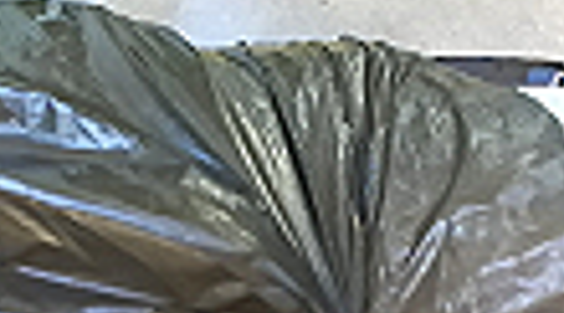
is the camera less than 30 cm away from the trash bag at (64, 218) Answer: Yep.
how far apart the spot at pixel (94, 135) and the trash bag at (64, 218) Answer: 2.6 cm.
How far does the spot at pixel (258, 223) lie from the point of view of this shot? Answer: 12.2 cm.
what is distance of the spot at pixel (38, 284) to the camera Answer: 12.4 cm.
Report the depth value at the spot at pixel (192, 120). Answer: 13.8 cm.
How far from the camera would you say the spot at pixel (407, 238) is? Answer: 12.6 cm.
